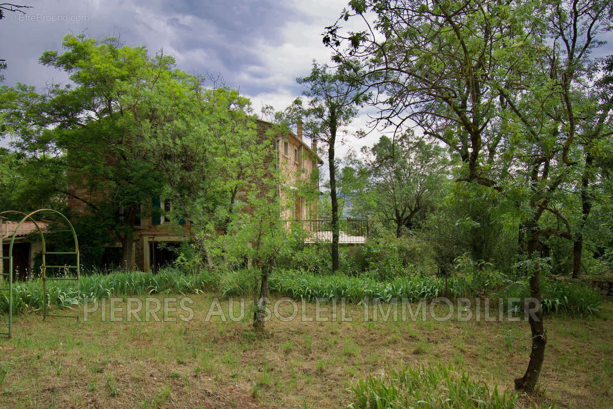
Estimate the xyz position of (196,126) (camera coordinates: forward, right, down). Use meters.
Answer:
(11.15, -3.19, -2.27)

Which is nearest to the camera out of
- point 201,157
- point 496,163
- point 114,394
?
point 114,394

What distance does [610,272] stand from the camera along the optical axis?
27.0 ft

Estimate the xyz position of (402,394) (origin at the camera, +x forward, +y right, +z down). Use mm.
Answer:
(3420, 855, 1685)

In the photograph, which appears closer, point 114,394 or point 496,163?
point 114,394

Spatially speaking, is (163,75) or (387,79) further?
(163,75)

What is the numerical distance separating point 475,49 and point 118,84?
12.0 meters

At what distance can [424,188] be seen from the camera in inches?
755

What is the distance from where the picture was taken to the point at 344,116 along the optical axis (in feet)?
35.9

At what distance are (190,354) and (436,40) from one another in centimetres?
702

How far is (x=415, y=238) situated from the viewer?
11.8m

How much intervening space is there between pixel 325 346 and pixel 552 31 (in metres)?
7.85

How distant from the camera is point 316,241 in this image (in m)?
11.6

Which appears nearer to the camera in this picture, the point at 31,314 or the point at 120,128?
the point at 31,314

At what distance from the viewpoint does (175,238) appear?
1666cm

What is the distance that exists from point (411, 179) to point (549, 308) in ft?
44.3

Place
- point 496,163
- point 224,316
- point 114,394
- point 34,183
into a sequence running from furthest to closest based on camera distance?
1. point 34,183
2. point 224,316
3. point 496,163
4. point 114,394

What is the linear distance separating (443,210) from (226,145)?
20.9 ft

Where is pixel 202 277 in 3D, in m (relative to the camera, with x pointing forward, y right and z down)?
(9.84, -2.67, 1.87)

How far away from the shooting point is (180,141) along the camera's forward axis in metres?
11.5

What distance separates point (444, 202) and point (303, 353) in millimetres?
2851

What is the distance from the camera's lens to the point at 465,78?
169 inches

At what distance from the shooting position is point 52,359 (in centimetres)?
484
